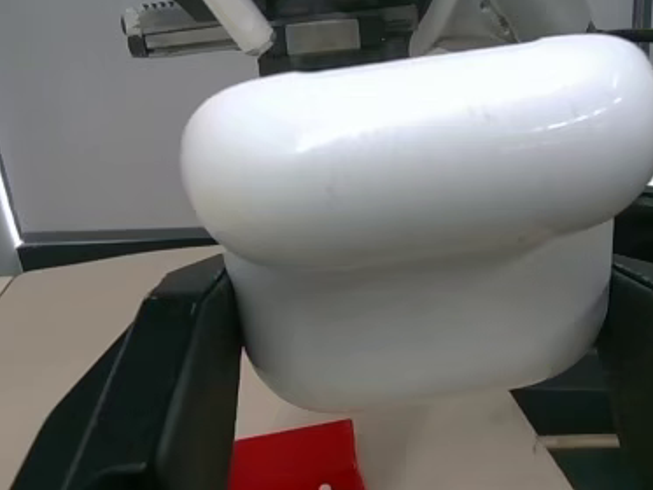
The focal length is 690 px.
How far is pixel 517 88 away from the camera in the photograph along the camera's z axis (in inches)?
2.81

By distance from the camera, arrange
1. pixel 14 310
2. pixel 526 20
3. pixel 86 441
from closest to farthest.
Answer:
pixel 86 441, pixel 526 20, pixel 14 310

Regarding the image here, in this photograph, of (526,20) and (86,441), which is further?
(526,20)

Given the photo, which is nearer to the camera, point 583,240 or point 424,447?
point 583,240

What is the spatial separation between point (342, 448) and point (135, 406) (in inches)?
11.77

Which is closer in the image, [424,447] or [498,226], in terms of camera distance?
[498,226]

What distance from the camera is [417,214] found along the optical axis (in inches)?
2.82

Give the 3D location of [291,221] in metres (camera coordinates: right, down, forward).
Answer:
(-0.004, -0.002, 0.072)

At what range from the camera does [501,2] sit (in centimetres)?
26.9

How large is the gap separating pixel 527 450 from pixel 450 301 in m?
0.302

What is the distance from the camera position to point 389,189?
0.232 ft

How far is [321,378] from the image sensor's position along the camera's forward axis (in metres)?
0.093

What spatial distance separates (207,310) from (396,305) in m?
0.023

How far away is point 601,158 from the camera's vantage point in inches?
2.79

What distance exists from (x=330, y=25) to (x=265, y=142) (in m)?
0.090

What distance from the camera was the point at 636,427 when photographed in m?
0.082

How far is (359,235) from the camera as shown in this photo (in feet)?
0.239

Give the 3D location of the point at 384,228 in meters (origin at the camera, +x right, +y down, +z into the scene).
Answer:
(0.006, -0.002, 0.072)

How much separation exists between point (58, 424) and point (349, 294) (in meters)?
0.036

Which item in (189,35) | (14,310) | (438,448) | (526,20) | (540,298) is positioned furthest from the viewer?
(14,310)

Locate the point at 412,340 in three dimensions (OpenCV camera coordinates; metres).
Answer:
(0.011, 0.012, 0.088)

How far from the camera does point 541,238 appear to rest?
7.9 centimetres
